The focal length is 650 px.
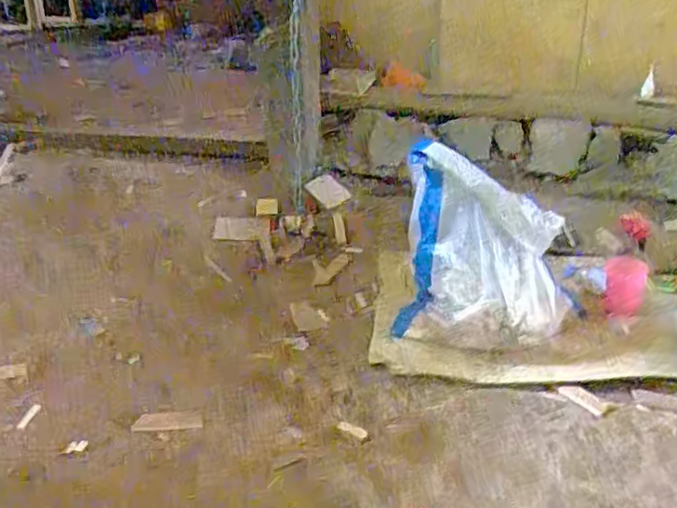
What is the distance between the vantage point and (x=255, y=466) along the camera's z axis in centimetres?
102.2

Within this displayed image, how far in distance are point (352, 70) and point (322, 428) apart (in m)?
0.88

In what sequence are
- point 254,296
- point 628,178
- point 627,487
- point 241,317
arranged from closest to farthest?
point 627,487 < point 241,317 < point 254,296 < point 628,178

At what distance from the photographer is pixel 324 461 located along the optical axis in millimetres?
996

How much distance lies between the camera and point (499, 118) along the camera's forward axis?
183.6cm

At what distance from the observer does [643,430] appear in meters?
1.01

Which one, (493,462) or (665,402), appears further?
(665,402)

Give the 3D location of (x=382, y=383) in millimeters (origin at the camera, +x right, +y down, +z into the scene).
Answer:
(76, 223, 1119)

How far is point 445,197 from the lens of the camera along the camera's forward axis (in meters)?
1.15

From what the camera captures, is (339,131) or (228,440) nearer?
(228,440)

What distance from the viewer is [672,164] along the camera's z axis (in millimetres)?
1652

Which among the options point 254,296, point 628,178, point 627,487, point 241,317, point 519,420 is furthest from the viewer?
point 628,178

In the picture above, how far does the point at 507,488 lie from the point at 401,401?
0.23m

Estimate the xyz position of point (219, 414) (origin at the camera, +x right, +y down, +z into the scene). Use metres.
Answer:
(-0.205, 0.278, 1.128)

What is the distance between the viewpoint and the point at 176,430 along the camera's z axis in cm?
110.2

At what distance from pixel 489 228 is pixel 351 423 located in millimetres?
412

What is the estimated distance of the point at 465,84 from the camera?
1.76m

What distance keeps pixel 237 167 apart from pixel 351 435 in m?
0.89

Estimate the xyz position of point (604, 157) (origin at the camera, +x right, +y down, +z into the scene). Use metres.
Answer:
(0.699, -0.252, 1.707)

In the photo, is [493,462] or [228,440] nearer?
[493,462]

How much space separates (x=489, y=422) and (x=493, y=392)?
76 millimetres

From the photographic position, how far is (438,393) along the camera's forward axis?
1087 mm

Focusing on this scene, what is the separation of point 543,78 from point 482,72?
0.18 m
